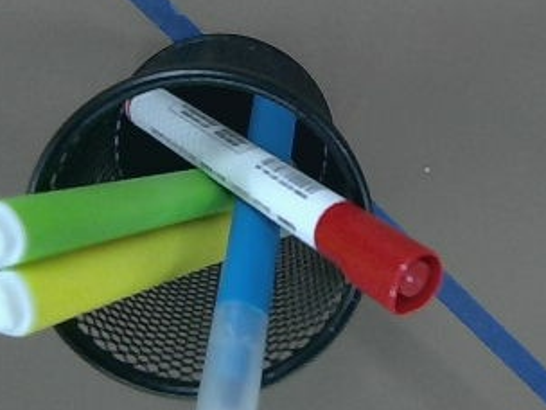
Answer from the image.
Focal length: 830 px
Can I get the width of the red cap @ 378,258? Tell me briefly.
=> I'd say 1.6 cm.
